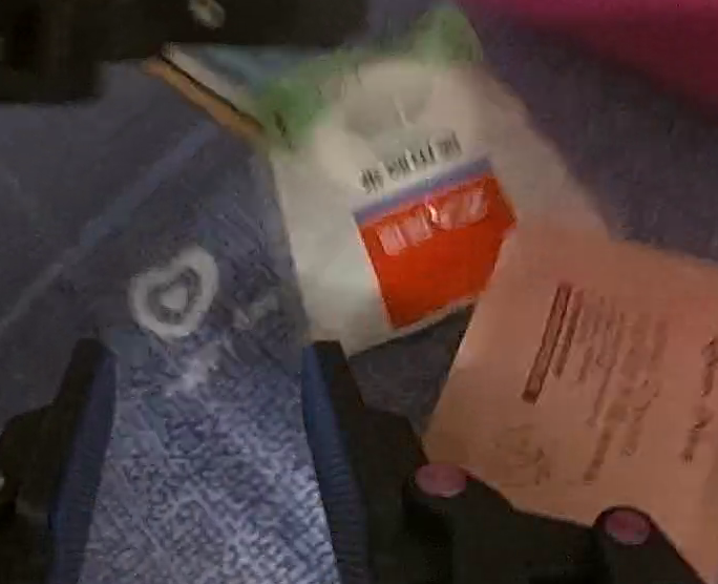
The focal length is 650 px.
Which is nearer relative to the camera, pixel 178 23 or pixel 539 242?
pixel 178 23

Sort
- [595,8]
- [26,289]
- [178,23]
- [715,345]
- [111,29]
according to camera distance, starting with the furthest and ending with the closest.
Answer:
[26,289] → [595,8] → [715,345] → [178,23] → [111,29]

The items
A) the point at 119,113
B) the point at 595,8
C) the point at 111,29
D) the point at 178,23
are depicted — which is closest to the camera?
the point at 111,29

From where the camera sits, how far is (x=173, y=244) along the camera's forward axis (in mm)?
174

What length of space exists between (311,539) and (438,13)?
15.0 cm

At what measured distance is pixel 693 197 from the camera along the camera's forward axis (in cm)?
14.0

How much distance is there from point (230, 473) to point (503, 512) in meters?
0.08

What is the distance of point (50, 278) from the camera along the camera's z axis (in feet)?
0.59

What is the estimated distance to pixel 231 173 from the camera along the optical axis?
17.9 cm

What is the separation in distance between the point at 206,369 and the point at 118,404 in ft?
0.08

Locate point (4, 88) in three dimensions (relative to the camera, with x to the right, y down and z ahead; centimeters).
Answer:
(-4.4, -2.5, 7.0)

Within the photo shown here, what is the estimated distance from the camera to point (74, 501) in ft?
0.26

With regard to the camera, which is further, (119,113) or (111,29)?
(119,113)

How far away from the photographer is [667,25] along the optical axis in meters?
0.13

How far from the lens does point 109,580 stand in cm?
13.4

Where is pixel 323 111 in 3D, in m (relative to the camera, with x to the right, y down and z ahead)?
(-0.009, -0.048, 0.169)

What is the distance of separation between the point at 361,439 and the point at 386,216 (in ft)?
0.23

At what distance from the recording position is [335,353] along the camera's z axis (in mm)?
116

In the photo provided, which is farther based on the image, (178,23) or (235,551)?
(235,551)

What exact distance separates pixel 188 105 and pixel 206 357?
0.09 metres

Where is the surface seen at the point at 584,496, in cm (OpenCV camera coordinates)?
(4.1, 3.6, 10.6)

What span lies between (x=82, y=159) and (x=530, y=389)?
0.531ft

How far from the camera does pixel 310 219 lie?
0.16 m
